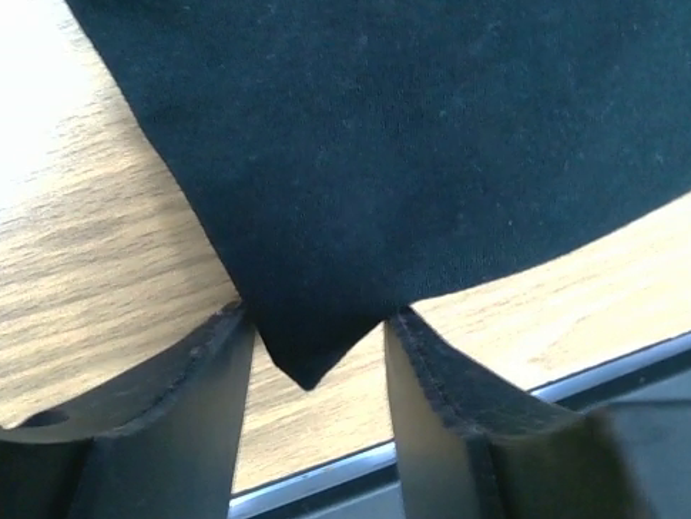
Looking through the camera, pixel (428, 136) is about 5.3 in away.
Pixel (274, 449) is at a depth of 7.2 in.
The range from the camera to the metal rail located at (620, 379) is 8.7 in.
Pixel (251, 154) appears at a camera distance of 4.9 in.
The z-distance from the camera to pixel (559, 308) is 7.4 in.
